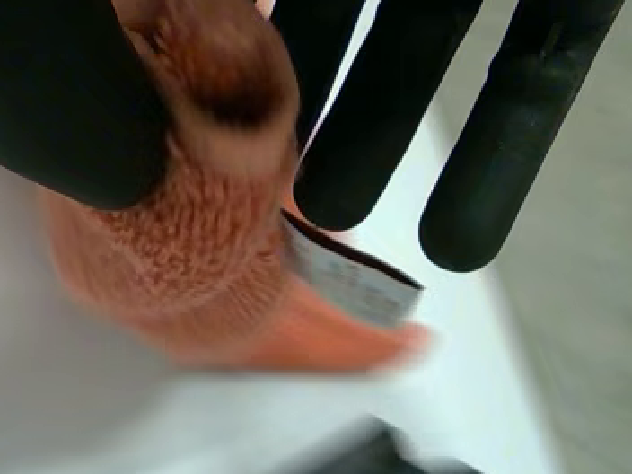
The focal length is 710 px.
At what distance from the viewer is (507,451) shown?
0.566 metres

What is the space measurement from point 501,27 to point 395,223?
235 mm

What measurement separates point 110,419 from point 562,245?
0.467 meters

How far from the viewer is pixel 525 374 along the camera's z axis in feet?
2.143

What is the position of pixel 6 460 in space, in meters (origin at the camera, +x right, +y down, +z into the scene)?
(-0.109, 0.079, 0.237)

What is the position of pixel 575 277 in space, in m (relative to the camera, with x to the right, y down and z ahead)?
(0.221, 0.035, 0.629)

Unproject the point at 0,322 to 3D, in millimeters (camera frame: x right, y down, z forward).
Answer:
(-118, 32, 254)

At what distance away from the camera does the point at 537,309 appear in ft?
2.123

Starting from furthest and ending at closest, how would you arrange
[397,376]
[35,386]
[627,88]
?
[627,88] > [397,376] > [35,386]

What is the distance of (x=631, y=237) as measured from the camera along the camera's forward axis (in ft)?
1.982

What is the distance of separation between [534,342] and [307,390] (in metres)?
0.330

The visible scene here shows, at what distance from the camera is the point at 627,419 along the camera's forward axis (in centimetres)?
60.9

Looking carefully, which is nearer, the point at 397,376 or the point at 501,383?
the point at 397,376

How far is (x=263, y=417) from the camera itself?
0.351 m

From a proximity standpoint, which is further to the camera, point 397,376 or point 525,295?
point 525,295

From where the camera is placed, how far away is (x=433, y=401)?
49.8 cm

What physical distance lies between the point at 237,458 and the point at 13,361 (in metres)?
0.121

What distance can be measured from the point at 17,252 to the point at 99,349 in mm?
52

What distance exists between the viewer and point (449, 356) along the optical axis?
541mm

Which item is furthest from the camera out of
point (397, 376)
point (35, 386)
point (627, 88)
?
point (627, 88)

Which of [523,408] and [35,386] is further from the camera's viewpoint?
[523,408]

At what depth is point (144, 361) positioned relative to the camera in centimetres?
30.3
